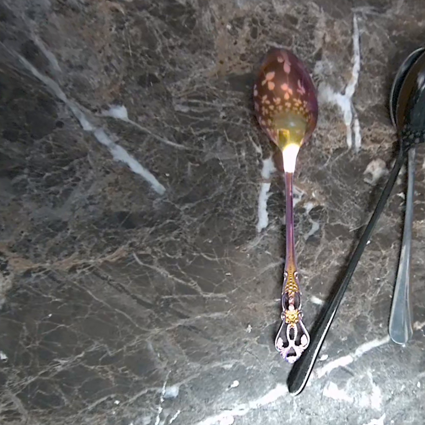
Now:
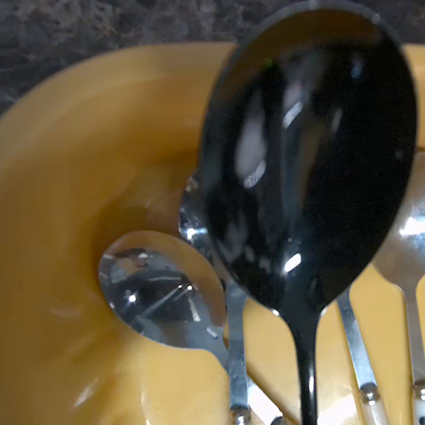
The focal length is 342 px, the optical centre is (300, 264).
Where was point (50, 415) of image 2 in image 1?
out of view
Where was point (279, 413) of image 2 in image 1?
out of view
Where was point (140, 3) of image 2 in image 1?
out of view
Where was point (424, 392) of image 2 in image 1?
out of view
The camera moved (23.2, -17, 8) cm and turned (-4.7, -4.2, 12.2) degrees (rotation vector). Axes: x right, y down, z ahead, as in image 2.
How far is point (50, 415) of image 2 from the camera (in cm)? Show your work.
Same point in image 1: out of view, so can't triangulate
Depth by eye ~ 8.9 cm
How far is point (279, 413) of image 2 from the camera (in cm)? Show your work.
Same point in image 1: out of view, so can't triangulate
Depth by eye ~ 14.3 cm
